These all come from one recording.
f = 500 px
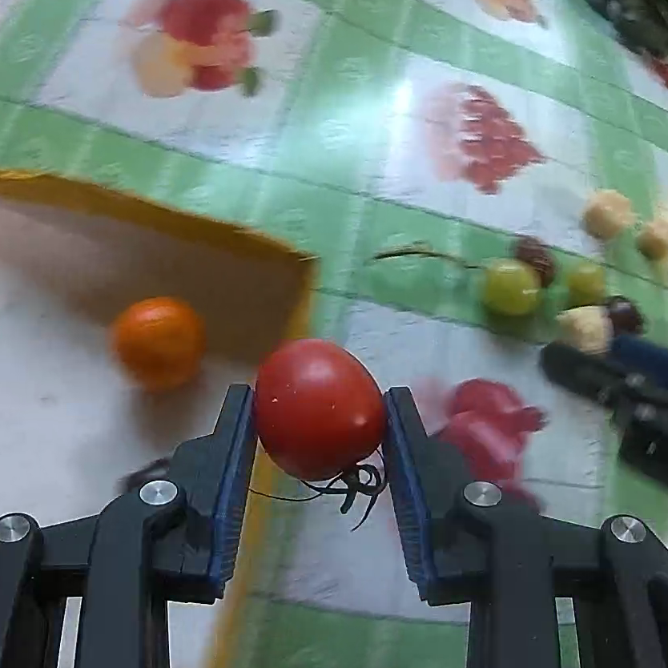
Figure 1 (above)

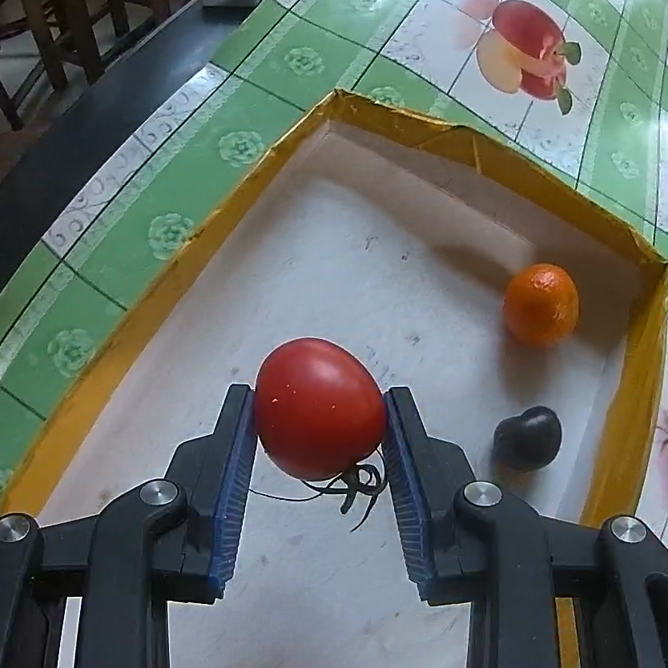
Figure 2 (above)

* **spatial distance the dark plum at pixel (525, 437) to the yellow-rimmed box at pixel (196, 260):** 14.7 cm
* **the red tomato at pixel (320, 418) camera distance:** 10.5 cm
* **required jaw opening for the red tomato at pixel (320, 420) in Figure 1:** 3.0 cm
